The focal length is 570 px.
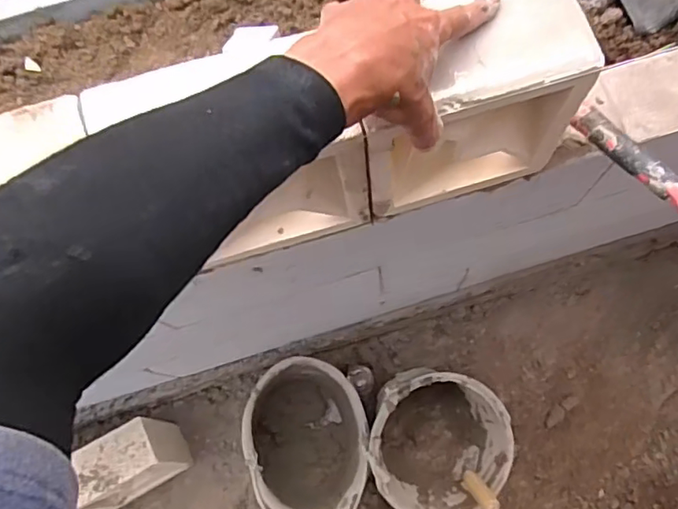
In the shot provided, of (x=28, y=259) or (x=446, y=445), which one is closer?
(x=28, y=259)

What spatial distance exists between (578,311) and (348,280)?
578 mm

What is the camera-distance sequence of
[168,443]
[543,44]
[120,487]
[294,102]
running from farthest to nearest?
1. [168,443]
2. [120,487]
3. [543,44]
4. [294,102]

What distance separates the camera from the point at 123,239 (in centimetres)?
24.4

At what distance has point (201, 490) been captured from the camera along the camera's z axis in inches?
49.80

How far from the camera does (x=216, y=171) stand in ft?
0.896

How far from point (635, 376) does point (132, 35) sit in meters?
1.594

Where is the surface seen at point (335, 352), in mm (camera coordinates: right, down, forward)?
(-5, 219, 1269)

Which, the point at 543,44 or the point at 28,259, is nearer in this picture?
the point at 28,259

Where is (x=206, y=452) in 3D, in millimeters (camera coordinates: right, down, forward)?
(-291, 441, 1291)

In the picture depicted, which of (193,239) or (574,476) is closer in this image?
(193,239)

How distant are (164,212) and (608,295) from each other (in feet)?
4.086

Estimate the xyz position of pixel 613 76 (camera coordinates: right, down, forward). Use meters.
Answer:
(0.311, -0.202, 0.621)

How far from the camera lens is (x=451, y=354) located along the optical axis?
127.6 cm

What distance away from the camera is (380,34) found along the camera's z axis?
1.168 feet

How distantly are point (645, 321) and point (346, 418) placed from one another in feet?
2.462

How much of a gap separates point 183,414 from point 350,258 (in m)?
0.552

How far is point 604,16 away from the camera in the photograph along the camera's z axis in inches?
53.27

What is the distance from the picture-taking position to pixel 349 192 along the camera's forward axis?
53.6cm

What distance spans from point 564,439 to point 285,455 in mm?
646

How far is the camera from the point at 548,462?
129.0 centimetres

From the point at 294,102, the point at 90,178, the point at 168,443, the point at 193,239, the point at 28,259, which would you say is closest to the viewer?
the point at 28,259

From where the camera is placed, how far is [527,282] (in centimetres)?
118.7
